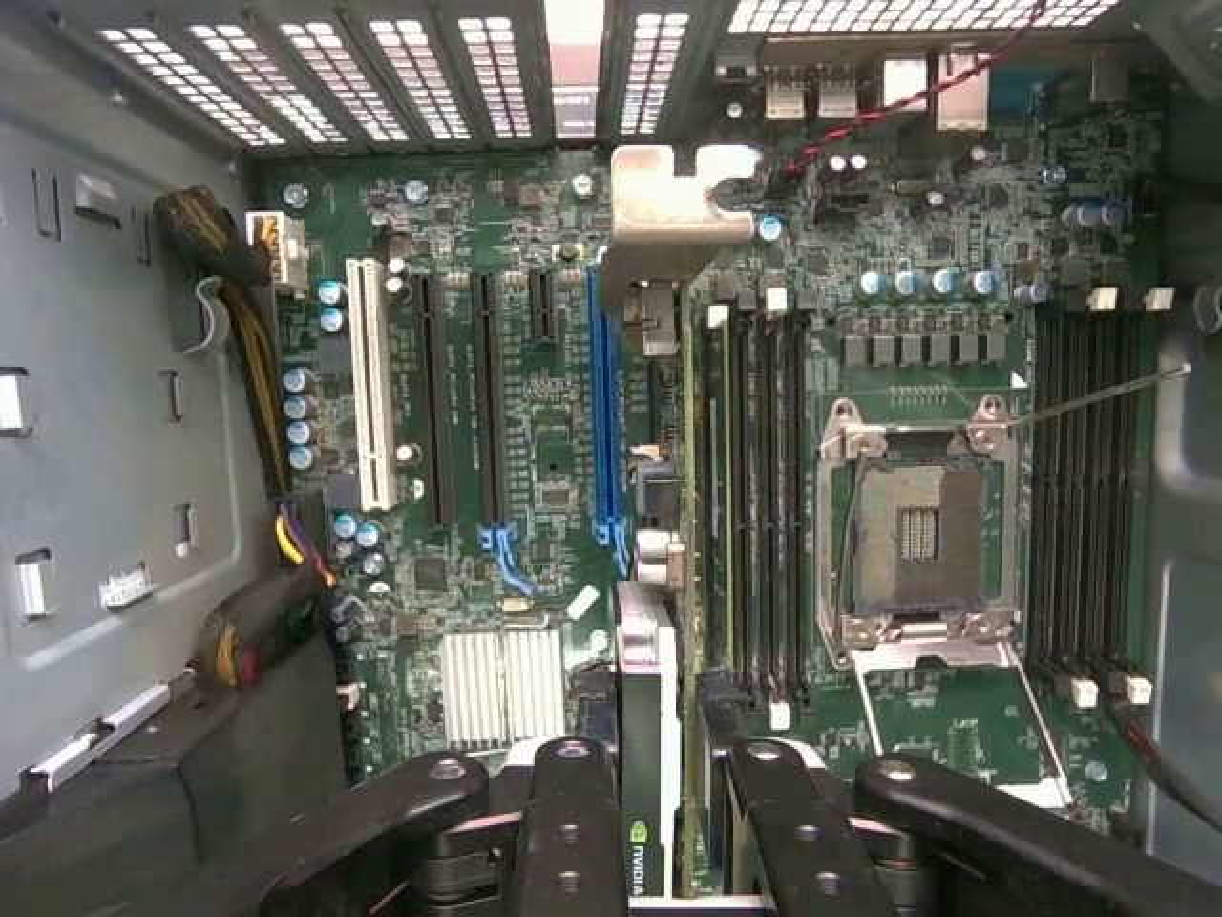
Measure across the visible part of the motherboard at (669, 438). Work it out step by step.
Physical span ≈ 31.6 cm
Endpoints: (286, 423), (1149, 457)
Apparent span = √((1149 − 286)² + (457 − 423)²) = 864 px
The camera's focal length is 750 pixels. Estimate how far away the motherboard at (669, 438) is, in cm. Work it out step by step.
Depth = focal length × physical span / apparent span = 750 × 31.6 / 864 = 27.4 cm
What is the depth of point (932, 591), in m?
0.280
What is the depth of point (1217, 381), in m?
0.256
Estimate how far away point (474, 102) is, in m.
0.216
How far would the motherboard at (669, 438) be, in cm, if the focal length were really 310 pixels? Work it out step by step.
Depth = focal length × physical span / apparent span = 310 × 31.6 / 864 = 11.3 cm
